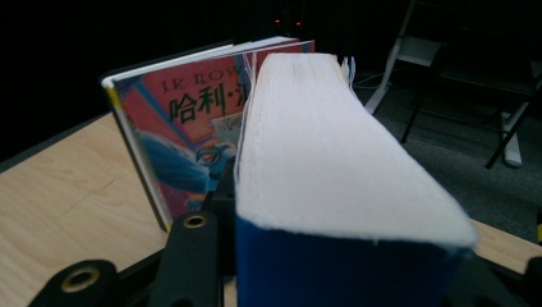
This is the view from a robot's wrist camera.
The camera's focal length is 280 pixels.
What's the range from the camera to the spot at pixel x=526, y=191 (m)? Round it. approx. 1.3m
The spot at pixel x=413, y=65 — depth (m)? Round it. approx. 1.8m
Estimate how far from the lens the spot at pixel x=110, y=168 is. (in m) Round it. approx. 0.5m
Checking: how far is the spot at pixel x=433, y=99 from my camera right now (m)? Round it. approx. 1.8m
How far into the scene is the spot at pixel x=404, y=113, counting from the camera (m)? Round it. approx. 1.7m
